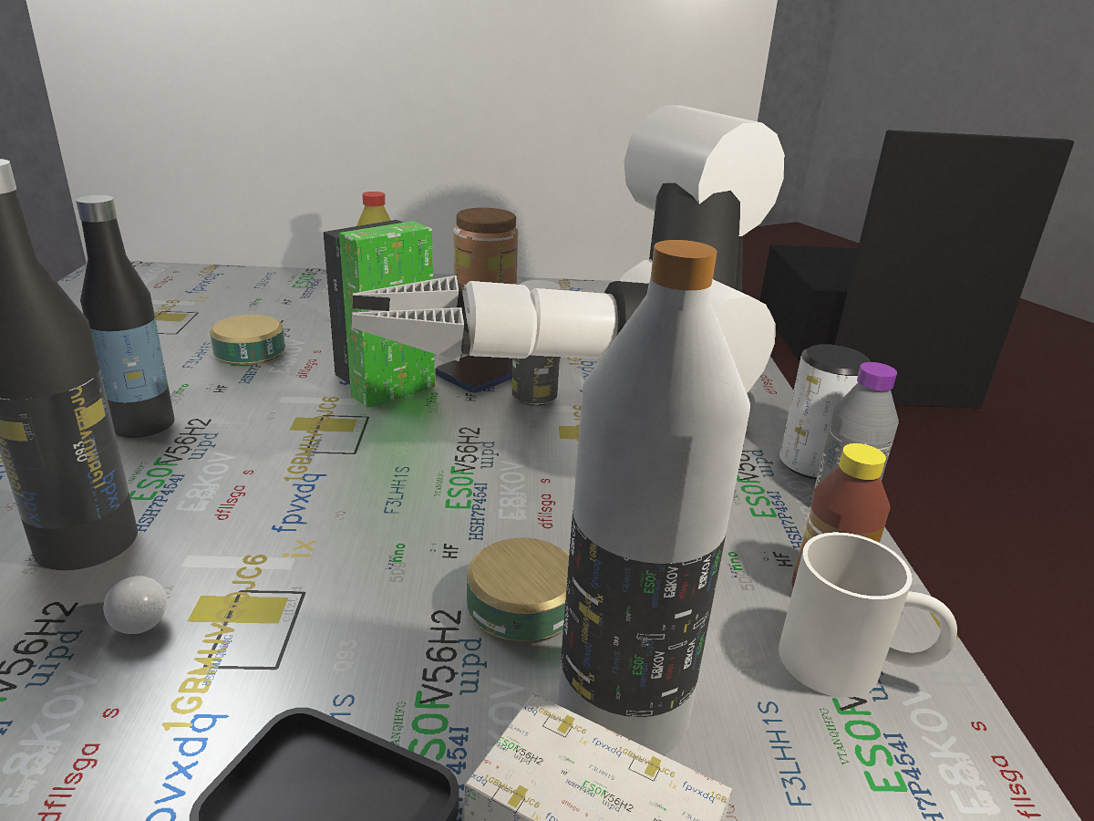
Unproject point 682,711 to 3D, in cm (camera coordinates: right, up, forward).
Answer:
(8.3, -18.4, 48.4)

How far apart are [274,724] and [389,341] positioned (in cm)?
46.2

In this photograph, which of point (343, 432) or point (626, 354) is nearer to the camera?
point (626, 354)

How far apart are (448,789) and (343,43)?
3.375ft

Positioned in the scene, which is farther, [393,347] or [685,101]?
[685,101]

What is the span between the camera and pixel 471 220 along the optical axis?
40.14 inches

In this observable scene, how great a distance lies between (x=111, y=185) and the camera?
121.2cm

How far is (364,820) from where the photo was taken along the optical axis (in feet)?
1.45

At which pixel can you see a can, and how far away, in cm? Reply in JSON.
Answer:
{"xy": [817, 403], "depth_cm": 75.2}

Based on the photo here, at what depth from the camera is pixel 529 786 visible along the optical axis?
1.340ft

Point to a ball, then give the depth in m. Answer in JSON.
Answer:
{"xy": [135, 605], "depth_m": 0.540}

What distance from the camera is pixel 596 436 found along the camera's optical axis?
401 millimetres

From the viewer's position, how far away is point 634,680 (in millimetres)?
454

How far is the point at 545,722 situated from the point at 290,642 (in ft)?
0.71

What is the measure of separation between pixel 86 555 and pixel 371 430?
293 millimetres

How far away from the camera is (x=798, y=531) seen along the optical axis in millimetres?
710

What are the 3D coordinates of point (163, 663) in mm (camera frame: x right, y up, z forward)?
(-261, -172, 538)

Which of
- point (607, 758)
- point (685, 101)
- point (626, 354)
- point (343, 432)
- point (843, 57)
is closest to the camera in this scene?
point (626, 354)

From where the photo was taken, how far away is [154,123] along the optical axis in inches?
46.14
